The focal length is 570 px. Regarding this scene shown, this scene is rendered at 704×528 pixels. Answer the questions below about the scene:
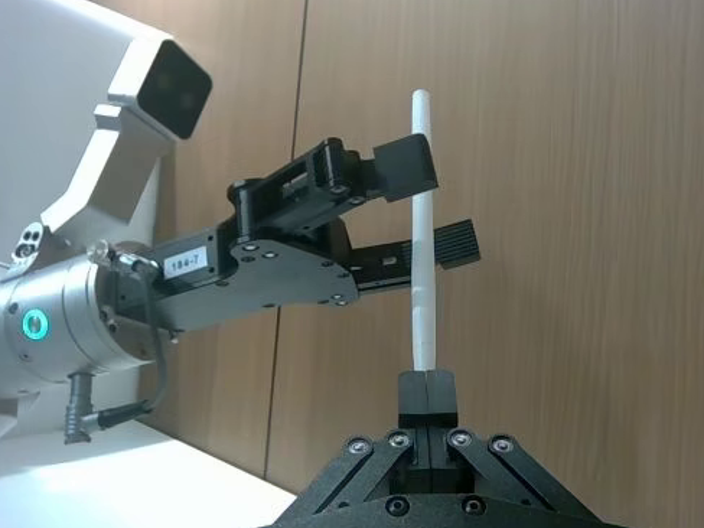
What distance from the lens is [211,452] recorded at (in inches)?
35.03

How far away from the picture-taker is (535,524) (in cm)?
11.4

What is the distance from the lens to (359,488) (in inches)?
5.59

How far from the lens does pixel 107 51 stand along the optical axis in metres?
0.932

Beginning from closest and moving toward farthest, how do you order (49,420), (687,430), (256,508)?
(687,430), (256,508), (49,420)

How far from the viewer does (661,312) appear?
45.8 cm

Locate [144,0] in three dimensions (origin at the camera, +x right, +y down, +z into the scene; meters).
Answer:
(-0.399, -0.509, 1.103)

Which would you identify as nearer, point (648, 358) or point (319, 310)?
point (648, 358)

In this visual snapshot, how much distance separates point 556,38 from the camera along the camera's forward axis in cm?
53.3

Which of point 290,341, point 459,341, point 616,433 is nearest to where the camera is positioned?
point 616,433

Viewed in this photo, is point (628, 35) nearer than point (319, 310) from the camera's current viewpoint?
Yes

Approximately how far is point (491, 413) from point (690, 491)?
18.5cm

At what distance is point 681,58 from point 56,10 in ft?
2.821

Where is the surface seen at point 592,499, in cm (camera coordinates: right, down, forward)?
(21.4, 21.0, 49.4)

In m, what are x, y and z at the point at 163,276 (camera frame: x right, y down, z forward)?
(-0.098, 0.006, 0.302)

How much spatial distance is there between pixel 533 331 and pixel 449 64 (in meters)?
0.305

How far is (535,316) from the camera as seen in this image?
53.5 cm

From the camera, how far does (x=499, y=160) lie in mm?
569

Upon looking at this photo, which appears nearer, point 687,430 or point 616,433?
point 687,430

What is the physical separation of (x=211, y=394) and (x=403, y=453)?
801mm

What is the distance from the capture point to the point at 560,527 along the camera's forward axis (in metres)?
0.113

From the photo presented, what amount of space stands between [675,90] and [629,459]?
1.040 feet

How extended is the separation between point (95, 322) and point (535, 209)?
0.403 meters
